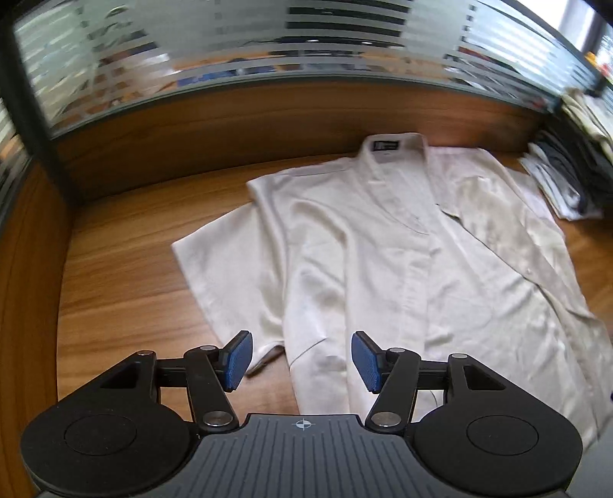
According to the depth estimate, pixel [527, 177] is forty-six centimetres from the camera.
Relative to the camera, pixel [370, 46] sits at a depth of twenty-nine centimetres.
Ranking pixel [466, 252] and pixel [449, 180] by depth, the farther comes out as pixel [449, 180].
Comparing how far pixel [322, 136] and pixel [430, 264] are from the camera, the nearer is pixel [430, 264].
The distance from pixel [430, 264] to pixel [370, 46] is thirty centimetres.
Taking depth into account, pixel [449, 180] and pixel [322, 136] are twenty-two centimetres apart.
